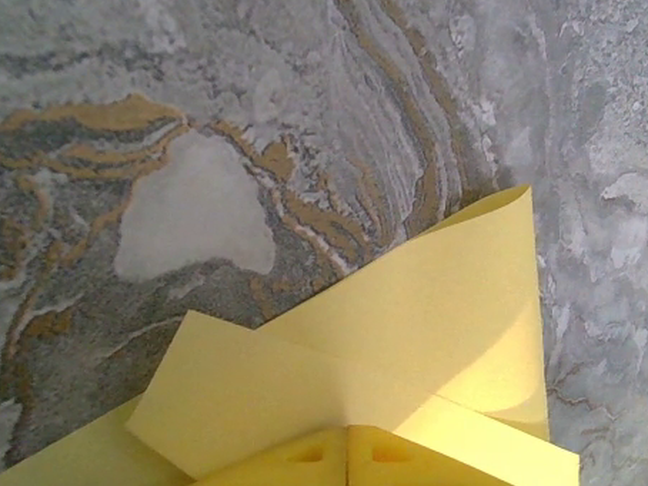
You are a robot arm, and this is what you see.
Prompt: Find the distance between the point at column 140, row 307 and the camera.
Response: 6.6 cm.

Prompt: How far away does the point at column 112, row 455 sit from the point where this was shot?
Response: 6.7 cm.

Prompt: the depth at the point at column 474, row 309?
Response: 10.5 cm.

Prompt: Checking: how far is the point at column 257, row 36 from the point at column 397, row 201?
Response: 3.5 cm.

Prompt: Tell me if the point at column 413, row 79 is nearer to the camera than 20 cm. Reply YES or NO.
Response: YES.

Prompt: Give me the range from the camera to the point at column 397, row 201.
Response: 9.0 cm.

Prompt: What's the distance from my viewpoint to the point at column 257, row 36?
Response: 6.8 cm.

